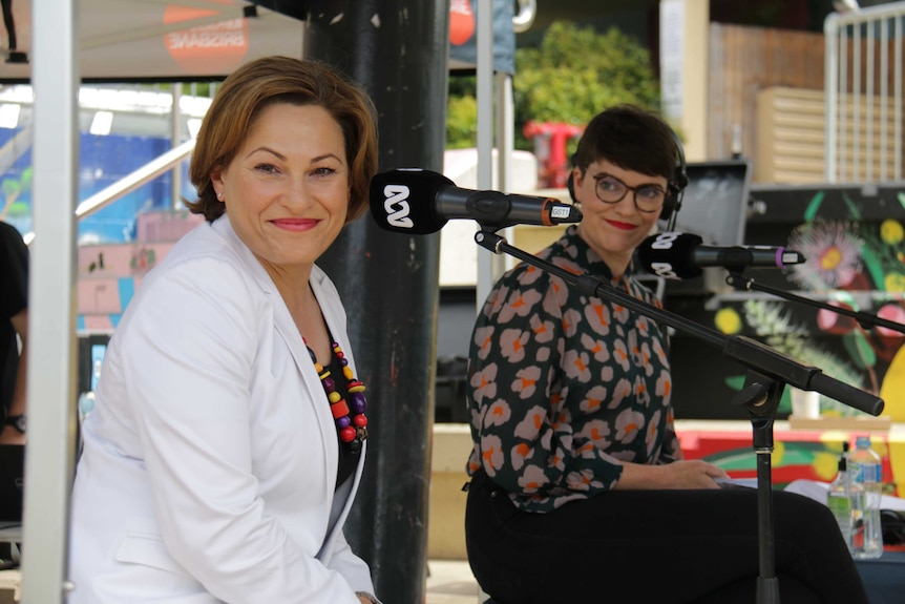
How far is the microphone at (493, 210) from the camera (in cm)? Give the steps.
Edges: (369, 206), (577, 208)
Physical size across the line of sight ≈ 33.4 cm
Size in pixels = sqrt((577 - 369)^2 + (208 - 206)^2) = 208 px
Focal length ≈ 1210 px
Distance = focal length * physical size / size in pixels = 1210 * 33.4 / 208 = 194.3 cm
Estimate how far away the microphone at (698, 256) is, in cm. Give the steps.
Edges: (636, 257), (806, 258)
Physical size across the line of sight ≈ 34.9 cm
Size in pixels = sqrt((806 - 636)^2 + (258 - 257)^2) = 170 px
Distance = focal length * physical size / size in pixels = 1210 * 34.9 / 170 = 248.4 cm
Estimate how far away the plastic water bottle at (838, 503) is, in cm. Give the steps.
Edges: (845, 452), (849, 552)
Physical size across the line of sight ≈ 27.4 cm
Size in pixels = sqrt((849 - 845)^2 + (552 - 452)^2) = 100 px
Distance = focal length * physical size / size in pixels = 1210 * 27.4 / 100 = 331.5 cm
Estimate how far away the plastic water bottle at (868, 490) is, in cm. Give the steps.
Edges: (864, 435), (868, 558)
Physical size across the line of sight ≈ 33.0 cm
Size in pixels = sqrt((868 - 864)^2 + (558 - 435)^2) = 123 px
Distance = focal length * physical size / size in pixels = 1210 * 33.0 / 123 = 324.6 cm
